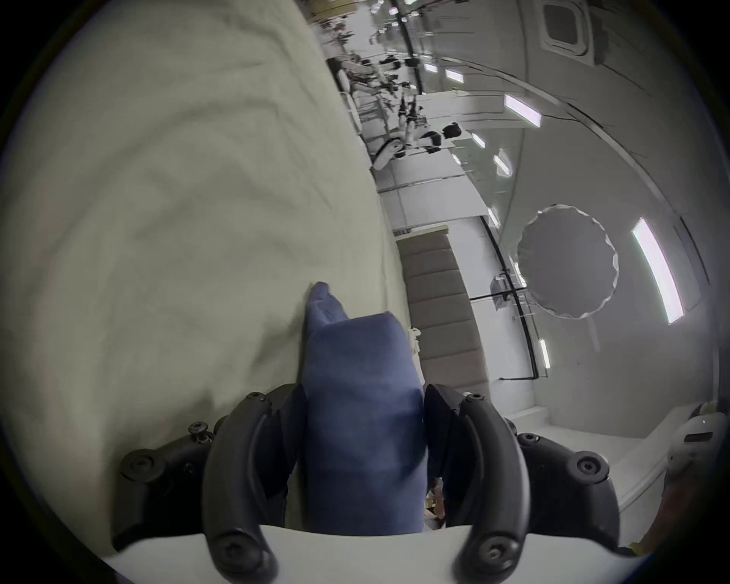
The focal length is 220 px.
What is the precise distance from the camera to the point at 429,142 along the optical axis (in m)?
2.000

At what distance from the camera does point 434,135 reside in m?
1.928

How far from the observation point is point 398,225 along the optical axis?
294.9cm

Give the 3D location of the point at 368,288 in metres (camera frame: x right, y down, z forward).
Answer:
(0.005, -0.009, 0.371)

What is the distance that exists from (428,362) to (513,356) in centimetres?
657.6

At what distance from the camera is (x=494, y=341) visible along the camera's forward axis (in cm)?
600.3

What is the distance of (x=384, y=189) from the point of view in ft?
11.211

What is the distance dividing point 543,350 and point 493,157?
726.6 cm

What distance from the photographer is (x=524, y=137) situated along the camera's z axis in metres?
4.407

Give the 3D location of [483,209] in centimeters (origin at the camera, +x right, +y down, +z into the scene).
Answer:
(167.2, -118.0, 262.6)

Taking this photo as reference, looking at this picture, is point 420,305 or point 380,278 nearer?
point 380,278

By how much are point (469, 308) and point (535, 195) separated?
289.21 inches

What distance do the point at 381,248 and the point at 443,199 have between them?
2888 millimetres

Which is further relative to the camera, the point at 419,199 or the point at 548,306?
the point at 419,199

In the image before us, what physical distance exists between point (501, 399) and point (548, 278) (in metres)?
6.257

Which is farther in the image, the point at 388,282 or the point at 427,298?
the point at 427,298

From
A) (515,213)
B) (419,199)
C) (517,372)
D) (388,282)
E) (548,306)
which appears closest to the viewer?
(388,282)

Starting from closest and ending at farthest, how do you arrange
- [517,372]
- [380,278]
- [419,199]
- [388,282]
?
[380,278] < [388,282] < [419,199] < [517,372]

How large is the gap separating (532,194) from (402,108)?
6.318 m

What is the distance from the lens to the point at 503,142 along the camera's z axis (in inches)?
212.74

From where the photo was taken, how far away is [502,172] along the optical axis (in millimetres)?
6557

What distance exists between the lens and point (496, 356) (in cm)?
580.0

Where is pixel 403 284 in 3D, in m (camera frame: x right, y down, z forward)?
(0.191, -0.040, 1.079)
